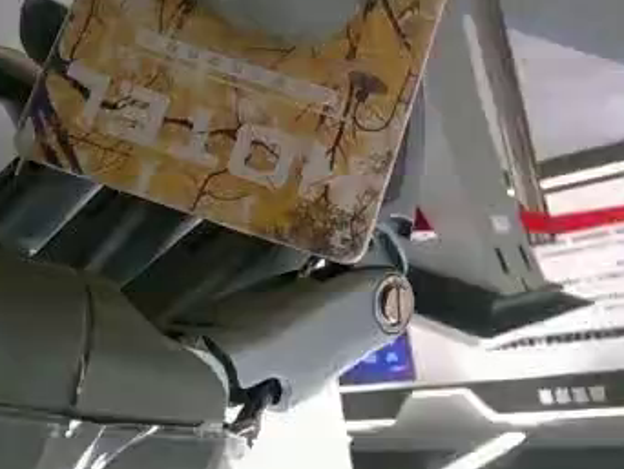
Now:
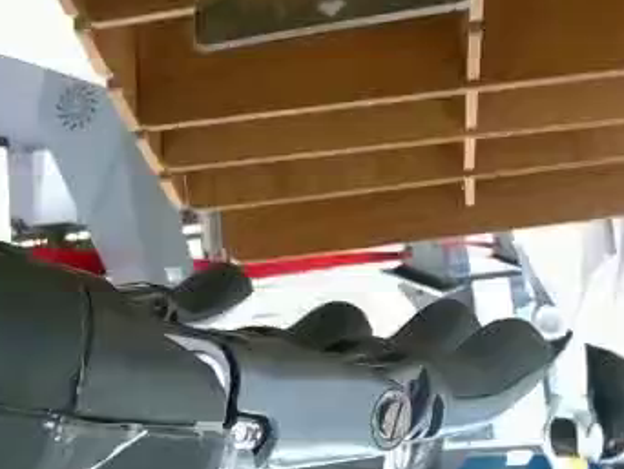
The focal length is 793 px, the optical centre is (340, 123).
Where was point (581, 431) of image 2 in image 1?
out of view
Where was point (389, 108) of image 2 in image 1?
out of view
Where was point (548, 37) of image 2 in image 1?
out of view
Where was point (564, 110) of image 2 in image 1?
out of view
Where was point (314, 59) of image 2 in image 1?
out of view
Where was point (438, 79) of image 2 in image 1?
out of view
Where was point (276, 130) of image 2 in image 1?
out of view
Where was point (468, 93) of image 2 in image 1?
out of view
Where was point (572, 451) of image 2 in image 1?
out of view
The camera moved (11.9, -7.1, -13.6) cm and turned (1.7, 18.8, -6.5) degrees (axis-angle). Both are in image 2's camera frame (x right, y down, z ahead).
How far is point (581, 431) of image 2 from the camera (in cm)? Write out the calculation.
In image 1: out of view, so can't triangulate
Estimated depth ≈ 186.0 cm
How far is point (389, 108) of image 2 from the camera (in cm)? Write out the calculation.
In image 1: out of view, so can't triangulate
Estimated depth ≈ 25.0 cm
